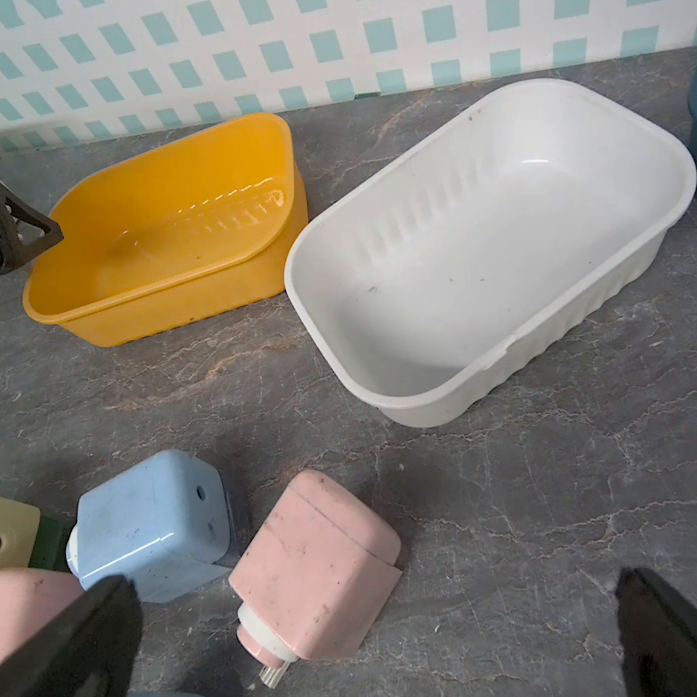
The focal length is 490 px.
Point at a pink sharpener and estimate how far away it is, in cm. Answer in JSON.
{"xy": [314, 565], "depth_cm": 22.1}
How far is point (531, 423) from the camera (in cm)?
30.2
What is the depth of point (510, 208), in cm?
38.9
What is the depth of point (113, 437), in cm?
39.0
